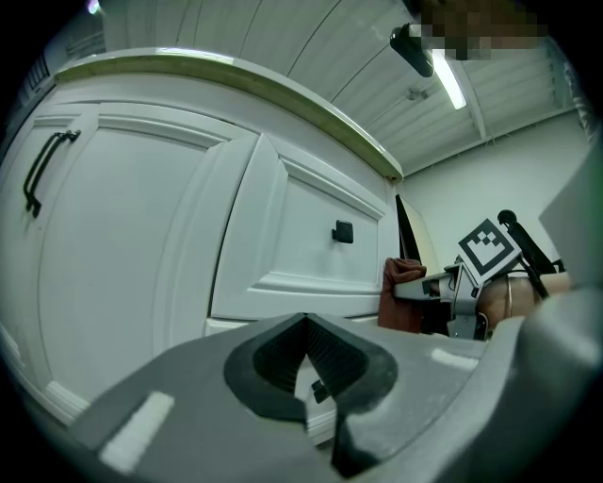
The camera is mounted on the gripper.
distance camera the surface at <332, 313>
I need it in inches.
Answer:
About 6.7 inches.
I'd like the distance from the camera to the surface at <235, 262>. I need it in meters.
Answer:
About 0.127 meters.
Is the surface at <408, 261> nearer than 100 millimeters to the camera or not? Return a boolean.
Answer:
False
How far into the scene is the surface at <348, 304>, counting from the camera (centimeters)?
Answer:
About 18.7 centimeters.
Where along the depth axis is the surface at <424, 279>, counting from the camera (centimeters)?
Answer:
About 15.7 centimeters.
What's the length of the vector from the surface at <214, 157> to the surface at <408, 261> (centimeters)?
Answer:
About 32.1 centimeters.
